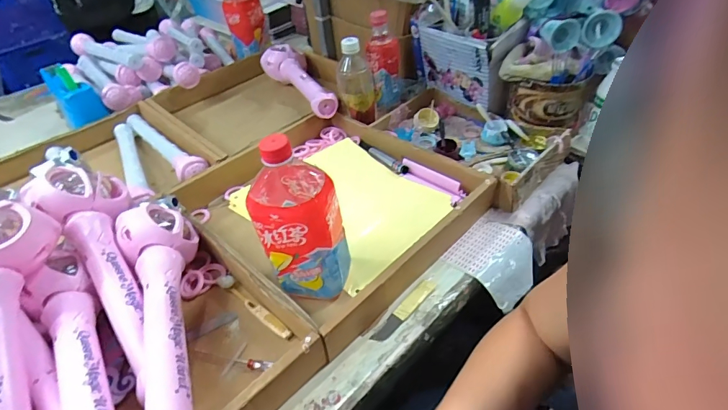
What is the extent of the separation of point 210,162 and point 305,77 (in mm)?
275

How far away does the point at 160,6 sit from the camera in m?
1.857

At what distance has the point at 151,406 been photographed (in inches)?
13.95

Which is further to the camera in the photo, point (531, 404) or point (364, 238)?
point (364, 238)

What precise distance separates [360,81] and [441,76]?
0.163 metres

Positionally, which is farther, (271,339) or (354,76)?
(354,76)

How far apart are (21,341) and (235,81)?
73.6 centimetres

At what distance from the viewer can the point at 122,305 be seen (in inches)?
18.12

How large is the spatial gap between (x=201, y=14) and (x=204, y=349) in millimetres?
1316

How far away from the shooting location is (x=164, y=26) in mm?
1156

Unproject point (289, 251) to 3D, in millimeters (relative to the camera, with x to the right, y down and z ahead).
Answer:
(-83, 52, 461)

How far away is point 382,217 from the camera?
0.625 metres

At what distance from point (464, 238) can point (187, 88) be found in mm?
693

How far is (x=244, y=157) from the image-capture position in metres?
0.708

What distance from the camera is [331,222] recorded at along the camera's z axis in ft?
1.472

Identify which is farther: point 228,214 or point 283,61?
point 283,61

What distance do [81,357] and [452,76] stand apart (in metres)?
0.708

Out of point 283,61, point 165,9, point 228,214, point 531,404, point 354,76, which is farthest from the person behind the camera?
point 165,9

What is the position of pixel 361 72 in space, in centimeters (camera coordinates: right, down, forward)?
(-0.5, -23.7, 74.1)

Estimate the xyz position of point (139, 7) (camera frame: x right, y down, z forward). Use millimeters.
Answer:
(-828, -728, 1530)

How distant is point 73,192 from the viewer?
0.513m

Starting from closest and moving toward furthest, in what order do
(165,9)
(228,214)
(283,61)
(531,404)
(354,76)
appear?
(531,404) → (228,214) → (354,76) → (283,61) → (165,9)

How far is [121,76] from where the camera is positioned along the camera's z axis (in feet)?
3.210
